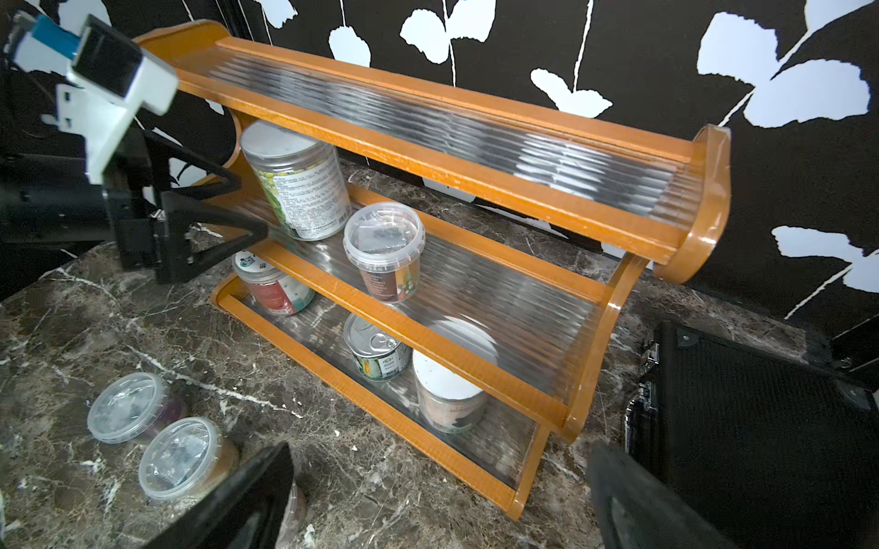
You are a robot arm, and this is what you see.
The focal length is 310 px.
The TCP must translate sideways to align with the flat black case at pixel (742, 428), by 31.0 cm right.
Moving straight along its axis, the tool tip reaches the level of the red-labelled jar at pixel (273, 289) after 29.9 cm.
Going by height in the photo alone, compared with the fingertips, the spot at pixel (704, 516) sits lower.
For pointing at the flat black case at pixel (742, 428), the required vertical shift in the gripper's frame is down.
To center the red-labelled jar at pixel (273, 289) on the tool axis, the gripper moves 21.9 cm left and 10.4 cm down.
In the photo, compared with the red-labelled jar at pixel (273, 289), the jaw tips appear lower.
